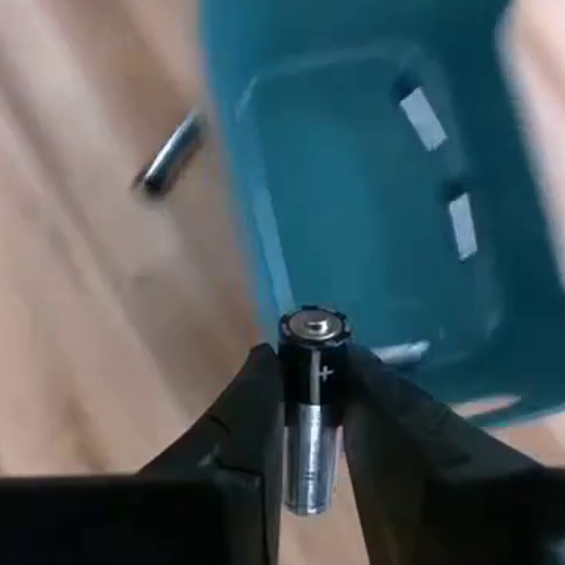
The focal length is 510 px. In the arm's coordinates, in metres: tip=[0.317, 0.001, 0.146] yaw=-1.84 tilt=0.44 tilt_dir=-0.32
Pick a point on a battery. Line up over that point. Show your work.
Battery: pixel (313, 411)
Spot straight below the gripper: (317, 371)
Error right in the picture ≈ -0.003 m
Error up in the picture ≈ -0.006 m
Picture right, in the arm's axes = (cos(yaw), sin(yaw)) = (cos(-1.84), sin(-1.84)) = (-0.266, -0.964)
Picture up, in the arm's axes = (-sin(yaw), cos(yaw)) = (0.964, -0.266)
Move = error right × picture right + error up × picture up = -0.003 × (-0.266, -0.964) + (-0.006) × (0.964, -0.266) = (-0.005, 0.004) m
New position = tip + move = (0.317, 0.001) + (-0.005, 0.004) = (0.312, 0.005) m
Distance to move = √((-0.005)² + 0.004²) = 0.006 m
Already lined up (within 0.02 m)? 0.006 < 0.02, so yes
